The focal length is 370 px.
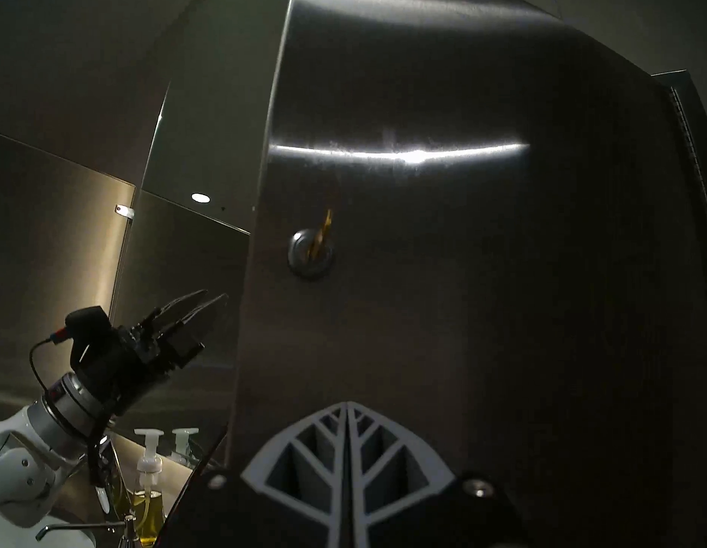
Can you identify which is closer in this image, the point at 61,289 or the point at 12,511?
the point at 12,511

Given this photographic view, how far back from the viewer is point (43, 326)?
90.4cm

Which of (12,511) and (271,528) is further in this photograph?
(12,511)

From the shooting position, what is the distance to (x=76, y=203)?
102.1 cm

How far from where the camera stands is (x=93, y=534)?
0.505 metres

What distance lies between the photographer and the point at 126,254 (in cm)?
109.6

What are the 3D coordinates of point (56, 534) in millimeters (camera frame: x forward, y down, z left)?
(471, 432, 505)

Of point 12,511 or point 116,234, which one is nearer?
point 12,511

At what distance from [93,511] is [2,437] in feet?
1.434

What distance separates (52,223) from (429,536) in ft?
4.208

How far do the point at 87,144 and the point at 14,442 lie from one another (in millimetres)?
1042

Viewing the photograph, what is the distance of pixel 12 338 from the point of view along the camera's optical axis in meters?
0.835

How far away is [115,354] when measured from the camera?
367mm

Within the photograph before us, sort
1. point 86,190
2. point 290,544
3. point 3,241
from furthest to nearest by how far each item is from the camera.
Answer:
point 86,190
point 3,241
point 290,544

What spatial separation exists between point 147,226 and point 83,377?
2.732 feet

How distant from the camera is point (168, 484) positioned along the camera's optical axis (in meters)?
0.590

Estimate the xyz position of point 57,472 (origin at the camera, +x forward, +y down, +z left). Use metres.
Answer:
(0.319, 0.206, 0.316)

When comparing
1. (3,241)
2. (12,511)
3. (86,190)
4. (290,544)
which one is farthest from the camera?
(86,190)

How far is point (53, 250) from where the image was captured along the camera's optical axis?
0.955m

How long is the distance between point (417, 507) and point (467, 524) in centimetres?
1.0

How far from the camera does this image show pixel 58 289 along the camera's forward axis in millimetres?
953

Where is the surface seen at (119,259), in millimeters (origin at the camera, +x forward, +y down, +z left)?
(1103, -54, 740)

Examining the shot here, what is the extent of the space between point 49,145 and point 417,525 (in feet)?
4.370
